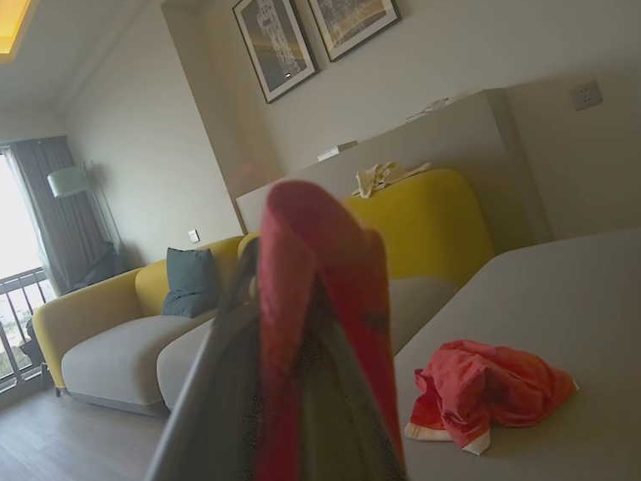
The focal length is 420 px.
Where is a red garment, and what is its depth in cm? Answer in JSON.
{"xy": [477, 395], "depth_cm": 51.0}
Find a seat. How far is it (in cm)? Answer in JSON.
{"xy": [597, 306], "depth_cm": 70.9}
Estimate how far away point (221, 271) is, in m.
2.019
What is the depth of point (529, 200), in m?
1.396
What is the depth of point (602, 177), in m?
1.410
